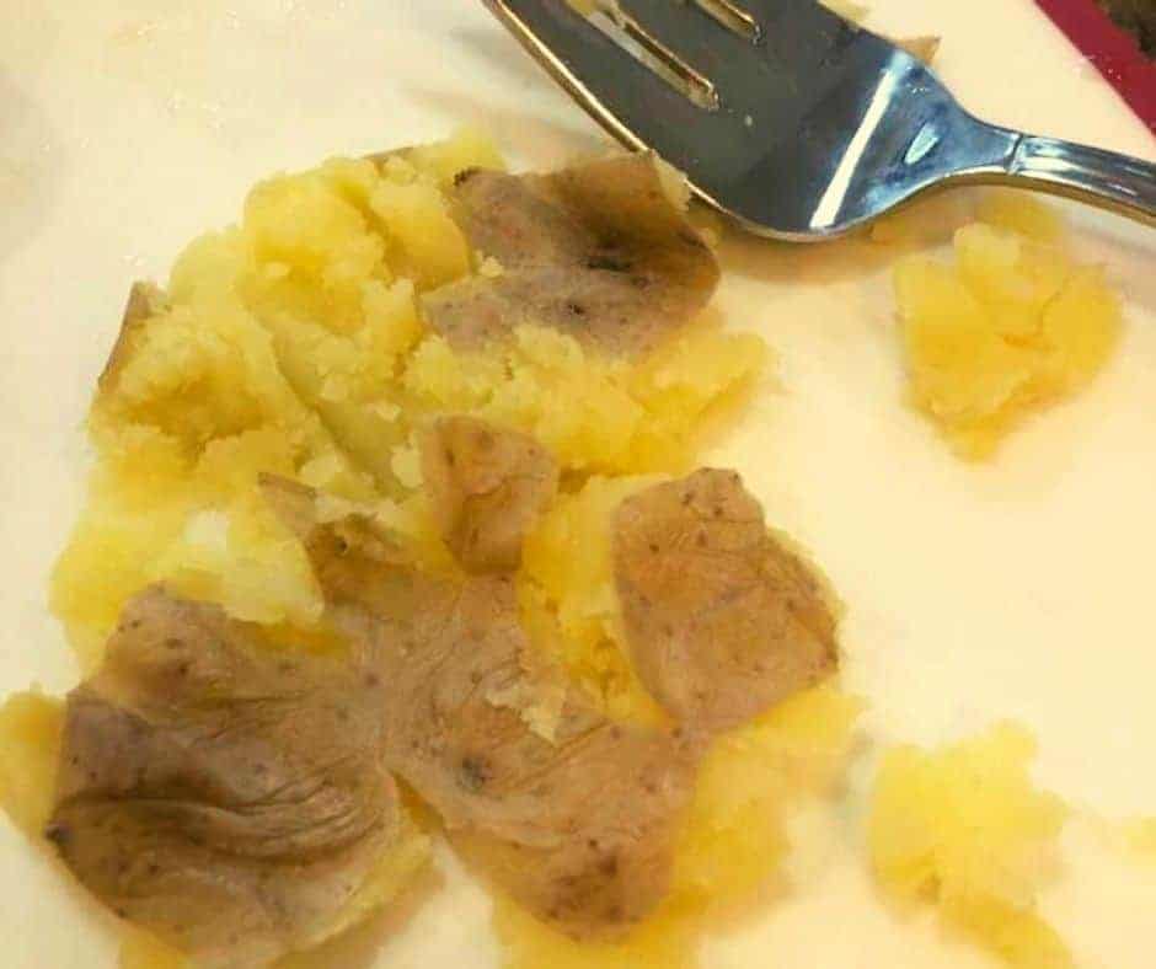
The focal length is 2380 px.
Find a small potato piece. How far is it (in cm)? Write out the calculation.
Pixel: (717, 601)
Edge pixels: (656, 486), (769, 707)
Span in the image = √((769 - 656)² + (707 - 486)²) = 248 px
Real span ≈ 2.4 cm
Distance = focal length · real span / span in the image = 2380 · 2.4 / 248 = 23.0 cm
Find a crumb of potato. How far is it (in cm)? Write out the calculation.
Pixel: (1002, 324)
Edge pixels: (946, 437), (1054, 218)
Span in the image = √((1054 - 946)² + (437 - 218)²) = 244 px
Real span ≈ 2.6 cm
Distance = focal length · real span / span in the image = 2380 · 2.6 / 244 = 25.4 cm
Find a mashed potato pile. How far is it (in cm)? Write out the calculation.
Pixel: (337, 394)
Edge pixels: (96, 472), (755, 340)
Span in the image = √((755 - 96)² + (472 - 340)²) = 672 px
Real span ≈ 6.9 cm
Distance = focal length · real span / span in the image = 2380 · 6.9 / 672 = 24.4 cm
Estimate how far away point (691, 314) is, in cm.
25.5
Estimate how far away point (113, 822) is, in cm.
21.5
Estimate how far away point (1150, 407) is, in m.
0.256
